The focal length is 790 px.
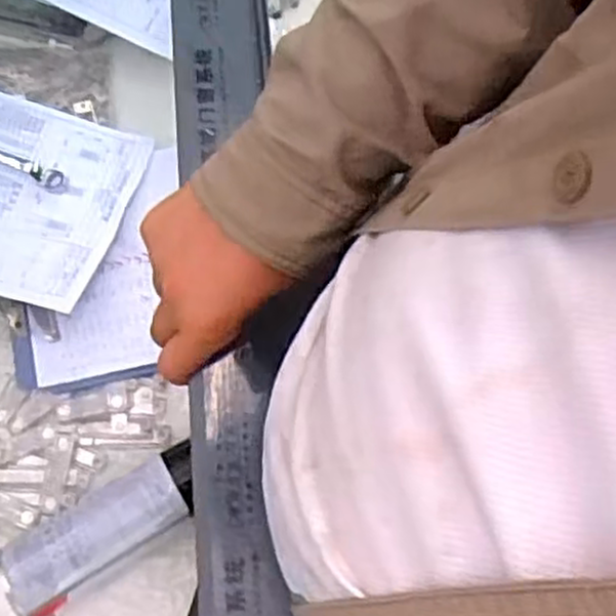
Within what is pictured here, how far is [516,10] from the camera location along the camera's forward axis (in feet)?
1.158

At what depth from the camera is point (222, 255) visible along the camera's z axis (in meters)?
0.410

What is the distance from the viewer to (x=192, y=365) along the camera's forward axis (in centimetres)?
42.9

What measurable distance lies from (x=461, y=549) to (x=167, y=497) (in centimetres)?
43.6

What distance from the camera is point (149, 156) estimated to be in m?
0.760

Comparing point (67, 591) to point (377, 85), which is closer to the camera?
point (377, 85)

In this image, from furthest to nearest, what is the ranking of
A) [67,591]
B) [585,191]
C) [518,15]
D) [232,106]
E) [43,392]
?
[43,392], [67,591], [232,106], [518,15], [585,191]

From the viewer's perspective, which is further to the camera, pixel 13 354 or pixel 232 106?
pixel 13 354

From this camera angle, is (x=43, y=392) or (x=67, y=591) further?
(x=43, y=392)

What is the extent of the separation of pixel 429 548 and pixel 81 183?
0.577 metres

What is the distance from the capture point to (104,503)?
648 millimetres

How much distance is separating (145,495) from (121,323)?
0.160 m

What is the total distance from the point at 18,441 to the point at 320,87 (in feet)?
1.547

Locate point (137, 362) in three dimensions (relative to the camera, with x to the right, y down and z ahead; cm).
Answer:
(-15.6, 4.9, 72.0)

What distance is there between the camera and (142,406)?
28.26 inches

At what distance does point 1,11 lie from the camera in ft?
2.567

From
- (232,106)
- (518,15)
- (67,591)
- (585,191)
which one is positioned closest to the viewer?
(585,191)

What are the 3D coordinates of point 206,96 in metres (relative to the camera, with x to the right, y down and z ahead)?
(-0.065, -0.135, 0.490)

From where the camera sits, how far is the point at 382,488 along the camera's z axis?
0.277 metres

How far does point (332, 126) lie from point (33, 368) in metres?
0.444

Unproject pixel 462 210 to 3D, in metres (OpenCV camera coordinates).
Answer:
(0.057, -0.037, 0.296)

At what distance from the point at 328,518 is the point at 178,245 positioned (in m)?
0.175

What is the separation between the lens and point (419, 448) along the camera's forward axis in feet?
0.870
